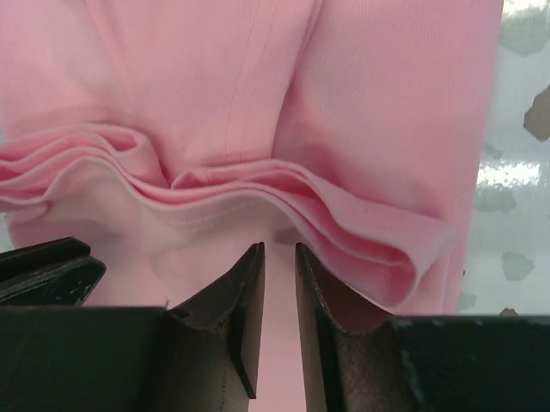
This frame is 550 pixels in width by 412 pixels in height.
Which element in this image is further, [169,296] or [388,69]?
[169,296]

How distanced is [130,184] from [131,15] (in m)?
0.069

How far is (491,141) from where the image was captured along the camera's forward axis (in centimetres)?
12.8

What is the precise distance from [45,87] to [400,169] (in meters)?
0.179

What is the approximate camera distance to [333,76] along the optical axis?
13.2 centimetres

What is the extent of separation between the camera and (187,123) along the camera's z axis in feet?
0.472

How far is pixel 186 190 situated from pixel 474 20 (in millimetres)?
124

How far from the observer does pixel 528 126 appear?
123 mm

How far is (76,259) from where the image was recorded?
15.7 centimetres

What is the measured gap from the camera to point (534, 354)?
31 millimetres

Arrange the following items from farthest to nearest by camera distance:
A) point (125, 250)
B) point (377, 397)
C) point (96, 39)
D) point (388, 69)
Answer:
point (125, 250), point (96, 39), point (388, 69), point (377, 397)

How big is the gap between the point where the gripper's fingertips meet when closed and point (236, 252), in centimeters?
3.3

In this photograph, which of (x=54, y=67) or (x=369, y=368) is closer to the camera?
(x=369, y=368)

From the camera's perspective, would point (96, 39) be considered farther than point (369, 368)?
Yes

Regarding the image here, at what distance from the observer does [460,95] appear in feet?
0.410

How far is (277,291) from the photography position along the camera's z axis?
7.09 inches

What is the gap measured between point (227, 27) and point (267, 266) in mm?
109

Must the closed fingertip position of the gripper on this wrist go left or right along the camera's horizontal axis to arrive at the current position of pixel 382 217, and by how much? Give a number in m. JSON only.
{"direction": "right", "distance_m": 0.042}

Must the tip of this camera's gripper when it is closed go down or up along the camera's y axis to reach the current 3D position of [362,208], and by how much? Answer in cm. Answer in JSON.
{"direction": "up", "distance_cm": 1.9}

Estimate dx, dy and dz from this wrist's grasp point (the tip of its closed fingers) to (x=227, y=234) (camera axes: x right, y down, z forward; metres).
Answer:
(-0.026, -0.006, 0.019)

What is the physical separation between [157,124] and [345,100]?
3.22 inches

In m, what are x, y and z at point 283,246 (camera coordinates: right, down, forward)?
(0.001, 0.017, 0.166)

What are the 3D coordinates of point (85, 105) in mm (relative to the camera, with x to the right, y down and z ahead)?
(-97, -53, 166)

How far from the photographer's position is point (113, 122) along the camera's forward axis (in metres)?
0.162

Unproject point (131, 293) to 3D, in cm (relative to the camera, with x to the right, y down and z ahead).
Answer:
(-9.2, 5.0, 20.7)

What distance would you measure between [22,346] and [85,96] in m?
0.166

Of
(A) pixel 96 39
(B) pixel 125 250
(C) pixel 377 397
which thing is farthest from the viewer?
(B) pixel 125 250
